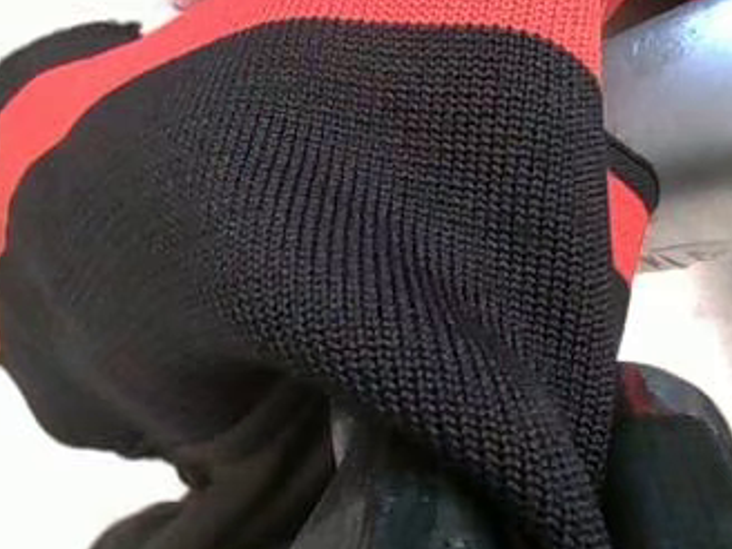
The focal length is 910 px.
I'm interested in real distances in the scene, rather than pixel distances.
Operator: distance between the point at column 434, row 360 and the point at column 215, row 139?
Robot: 3.2 cm
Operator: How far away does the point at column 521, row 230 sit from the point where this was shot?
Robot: 7.3 cm
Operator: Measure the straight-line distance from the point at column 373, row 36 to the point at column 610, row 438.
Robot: 4.3 cm
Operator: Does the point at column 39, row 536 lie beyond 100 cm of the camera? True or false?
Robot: false
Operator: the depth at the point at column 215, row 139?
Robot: 8.4 cm
